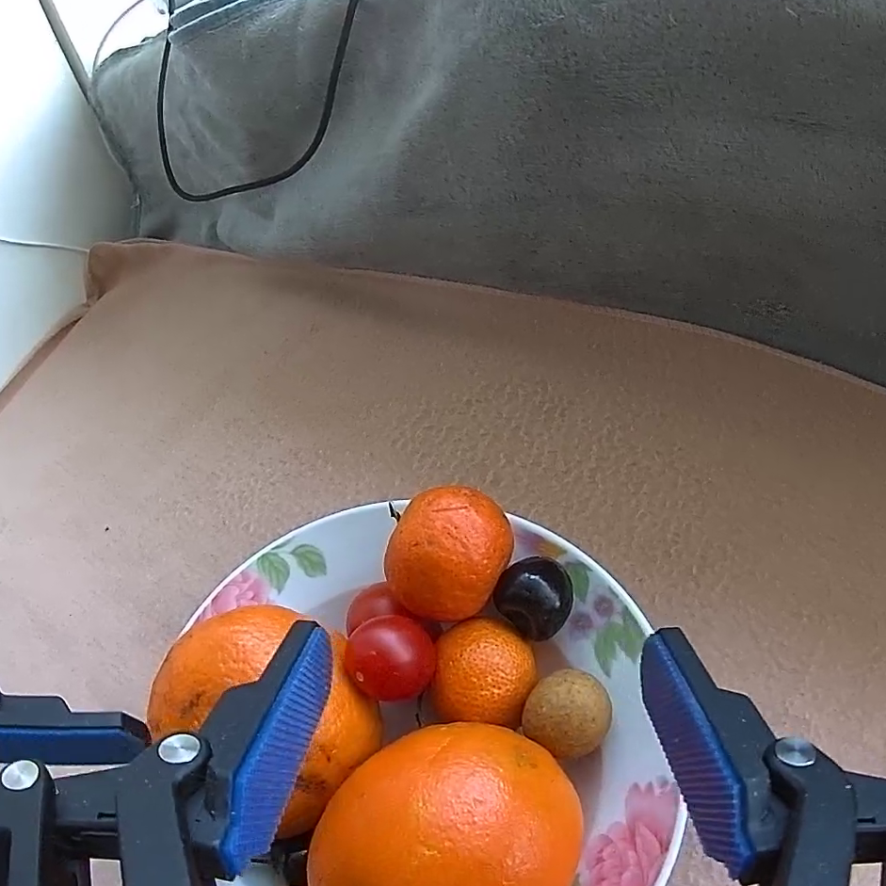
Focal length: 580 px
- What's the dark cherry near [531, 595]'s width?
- Roughly 1 inch
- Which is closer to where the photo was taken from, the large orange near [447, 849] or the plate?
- The large orange
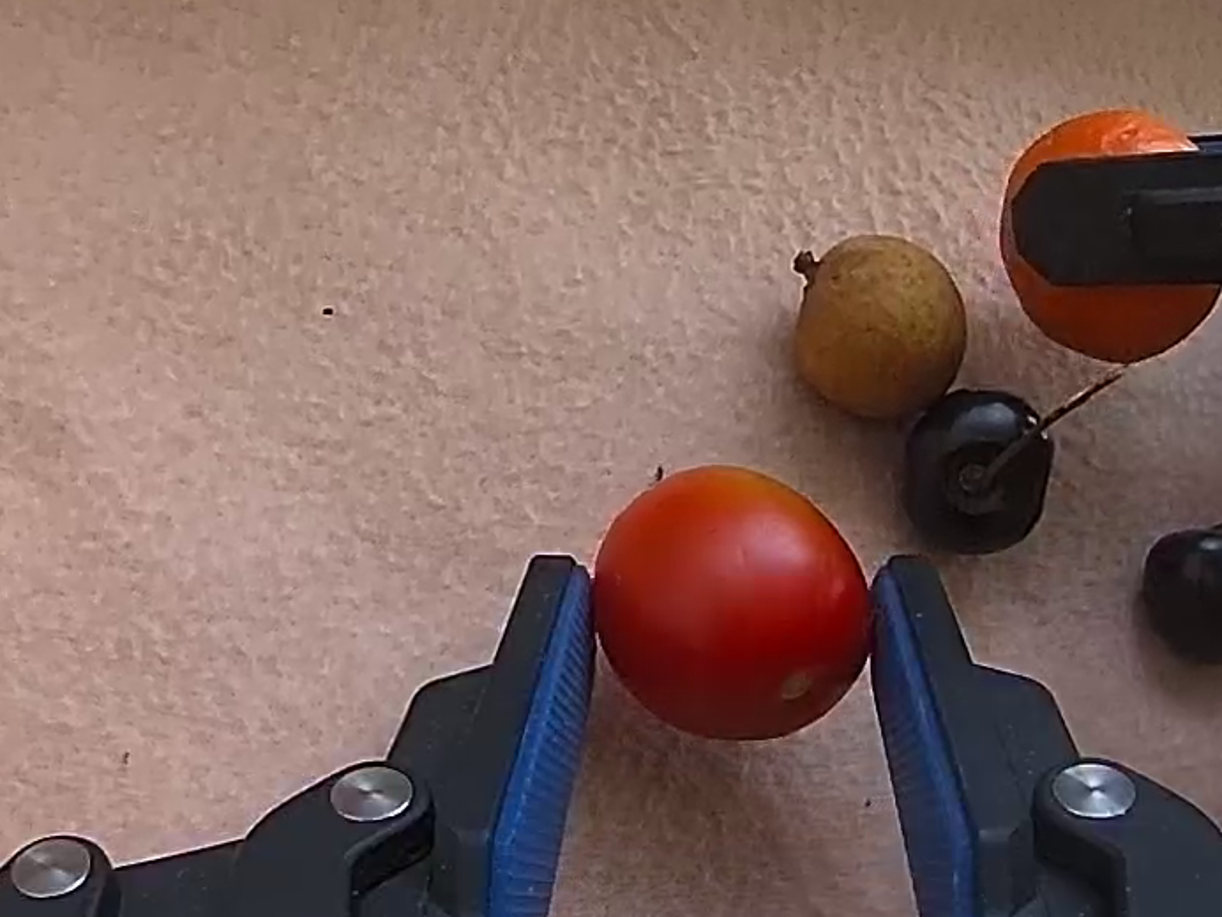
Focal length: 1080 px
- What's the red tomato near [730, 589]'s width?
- Roughly 1 inch
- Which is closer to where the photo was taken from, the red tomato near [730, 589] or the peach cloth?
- The red tomato
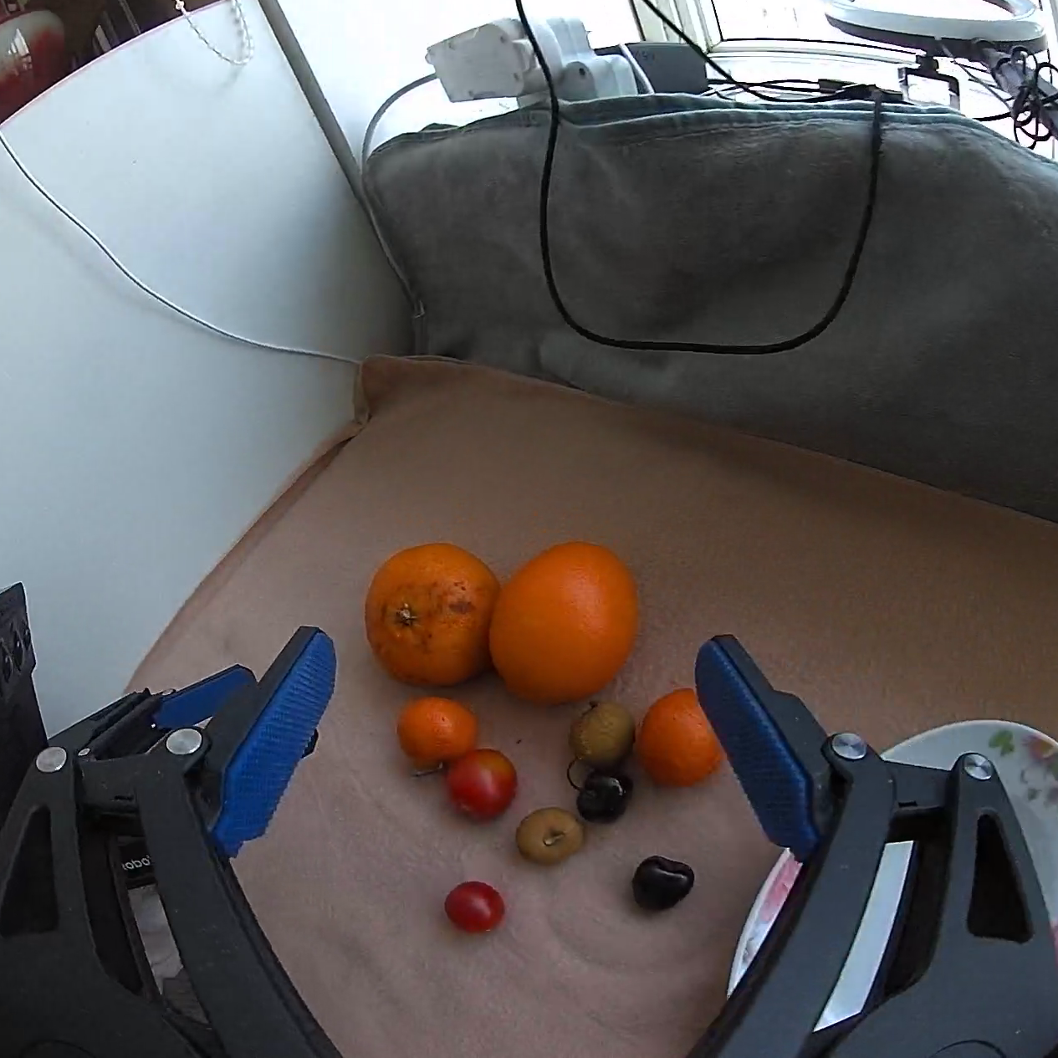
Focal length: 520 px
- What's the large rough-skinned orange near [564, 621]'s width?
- Roughly 3 inches
